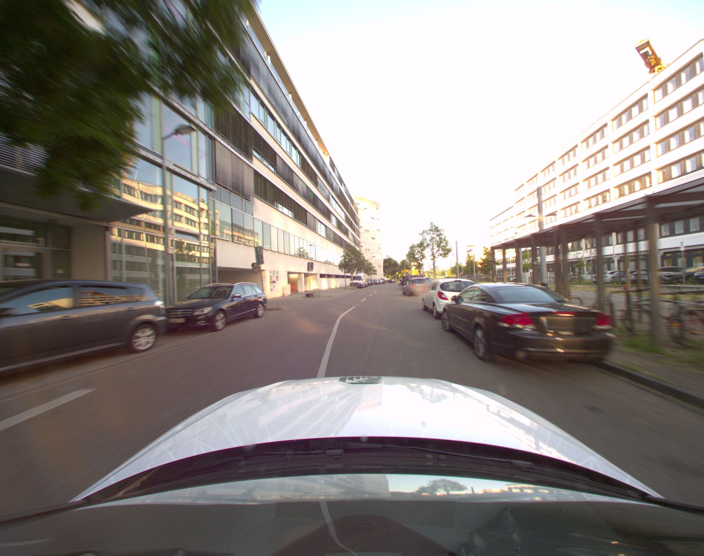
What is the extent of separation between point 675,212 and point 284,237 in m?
24.9

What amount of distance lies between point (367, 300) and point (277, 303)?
6.11 m

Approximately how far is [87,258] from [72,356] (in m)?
7.65

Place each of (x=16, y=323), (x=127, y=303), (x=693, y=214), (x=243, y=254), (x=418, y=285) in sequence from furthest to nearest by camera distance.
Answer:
(x=418, y=285) → (x=243, y=254) → (x=693, y=214) → (x=127, y=303) → (x=16, y=323)

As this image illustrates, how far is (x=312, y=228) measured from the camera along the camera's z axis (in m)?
34.0

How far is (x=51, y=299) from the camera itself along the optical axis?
473 centimetres

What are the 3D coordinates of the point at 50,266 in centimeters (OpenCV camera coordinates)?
(-1067, -35, 918)

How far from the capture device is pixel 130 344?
5553 millimetres

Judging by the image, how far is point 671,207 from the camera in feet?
18.7

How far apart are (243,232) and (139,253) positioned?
7002 mm

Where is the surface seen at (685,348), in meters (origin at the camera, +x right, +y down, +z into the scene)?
(5.48, 1.19, 4.39)

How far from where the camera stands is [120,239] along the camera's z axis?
12158 mm

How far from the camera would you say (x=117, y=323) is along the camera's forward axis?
17.2ft

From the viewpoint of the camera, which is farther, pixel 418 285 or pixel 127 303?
pixel 418 285

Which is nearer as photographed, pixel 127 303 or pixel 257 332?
pixel 127 303

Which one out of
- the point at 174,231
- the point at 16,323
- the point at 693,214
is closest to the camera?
the point at 16,323

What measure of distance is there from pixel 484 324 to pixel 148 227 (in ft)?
44.0

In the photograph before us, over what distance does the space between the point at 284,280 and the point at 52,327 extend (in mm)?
21139

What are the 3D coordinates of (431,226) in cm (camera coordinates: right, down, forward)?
(754, -499, 2660)

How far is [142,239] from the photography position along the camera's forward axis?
39.7 ft

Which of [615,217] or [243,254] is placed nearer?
[615,217]

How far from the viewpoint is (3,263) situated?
26.6 feet

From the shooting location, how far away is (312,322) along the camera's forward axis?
31.4 ft
